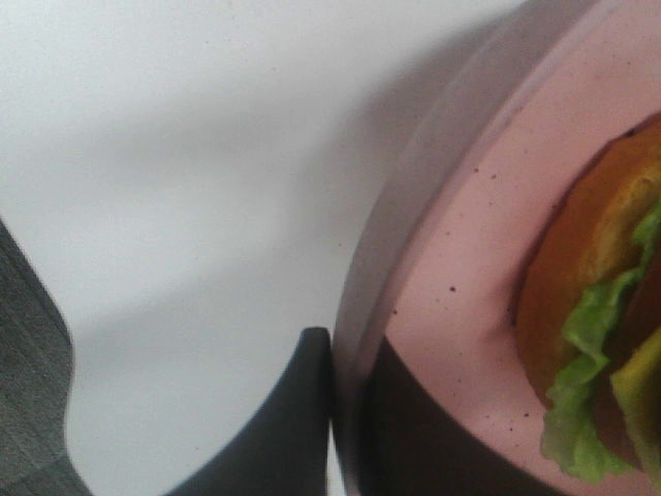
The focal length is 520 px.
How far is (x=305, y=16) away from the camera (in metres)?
0.172

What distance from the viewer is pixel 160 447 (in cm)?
21.2

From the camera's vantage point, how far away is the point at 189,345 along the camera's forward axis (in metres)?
0.202

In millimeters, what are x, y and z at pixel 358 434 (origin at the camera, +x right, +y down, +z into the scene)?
(5, 38, 95)

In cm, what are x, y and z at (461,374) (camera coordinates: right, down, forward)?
(3.4, 3.8, 13.6)

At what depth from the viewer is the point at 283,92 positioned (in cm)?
17.9

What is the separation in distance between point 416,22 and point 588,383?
131mm

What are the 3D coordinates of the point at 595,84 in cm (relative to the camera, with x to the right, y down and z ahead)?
(5.7, -3.2, 11.4)

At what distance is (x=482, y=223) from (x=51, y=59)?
0.427 ft

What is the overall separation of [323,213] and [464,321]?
8.4cm

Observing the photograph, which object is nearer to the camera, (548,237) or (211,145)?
(548,237)

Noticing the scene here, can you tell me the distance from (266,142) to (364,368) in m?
0.109

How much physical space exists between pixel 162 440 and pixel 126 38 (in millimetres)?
153

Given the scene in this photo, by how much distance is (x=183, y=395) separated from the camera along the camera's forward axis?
208 mm

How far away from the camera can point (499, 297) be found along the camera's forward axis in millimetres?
135

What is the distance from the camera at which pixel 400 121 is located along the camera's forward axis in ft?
0.650

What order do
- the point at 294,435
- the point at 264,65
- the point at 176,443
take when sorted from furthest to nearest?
the point at 176,443
the point at 264,65
the point at 294,435

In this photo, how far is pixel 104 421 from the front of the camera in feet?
0.655

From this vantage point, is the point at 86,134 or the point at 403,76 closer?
the point at 86,134

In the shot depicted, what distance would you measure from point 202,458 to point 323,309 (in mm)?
83

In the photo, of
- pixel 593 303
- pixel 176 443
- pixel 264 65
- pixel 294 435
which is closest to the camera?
pixel 294 435

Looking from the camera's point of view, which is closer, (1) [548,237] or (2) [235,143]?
(1) [548,237]

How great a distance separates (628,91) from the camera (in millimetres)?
118
